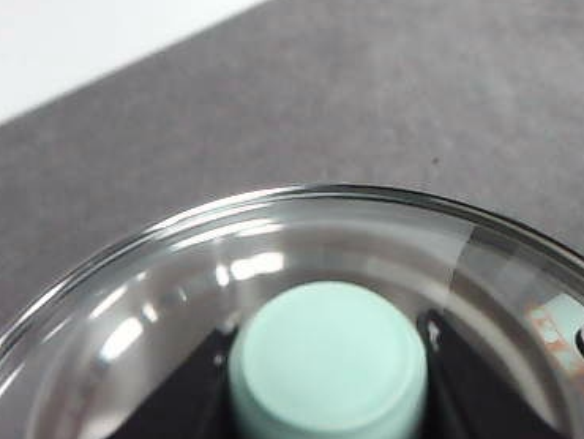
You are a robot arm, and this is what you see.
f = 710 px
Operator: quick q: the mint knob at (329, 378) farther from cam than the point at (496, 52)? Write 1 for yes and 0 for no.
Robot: 0
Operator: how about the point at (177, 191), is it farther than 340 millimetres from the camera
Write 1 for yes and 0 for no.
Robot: 1
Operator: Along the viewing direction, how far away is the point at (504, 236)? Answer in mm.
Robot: The distance from the camera to the point at (504, 236) comes out to 177 millimetres.
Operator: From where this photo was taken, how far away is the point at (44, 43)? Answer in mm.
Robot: From where the picture was taken, the point at (44, 43) is about 563 millimetres away.
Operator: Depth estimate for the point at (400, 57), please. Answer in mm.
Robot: From where the picture was taken, the point at (400, 57) is about 636 millimetres away.
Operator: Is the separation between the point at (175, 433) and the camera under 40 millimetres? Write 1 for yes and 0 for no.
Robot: 0
